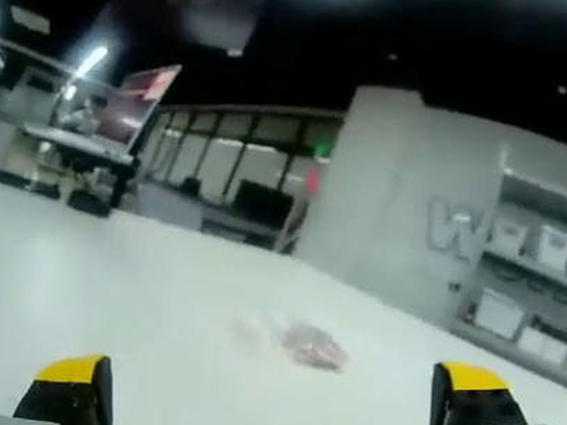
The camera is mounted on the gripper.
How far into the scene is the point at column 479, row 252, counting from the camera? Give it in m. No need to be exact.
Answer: ~1.72 meters
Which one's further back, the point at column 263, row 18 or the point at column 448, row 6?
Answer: the point at column 448, row 6
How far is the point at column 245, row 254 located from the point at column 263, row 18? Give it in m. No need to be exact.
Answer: ~0.65 meters
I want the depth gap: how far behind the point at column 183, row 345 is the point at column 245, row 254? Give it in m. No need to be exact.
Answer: ~0.63 meters
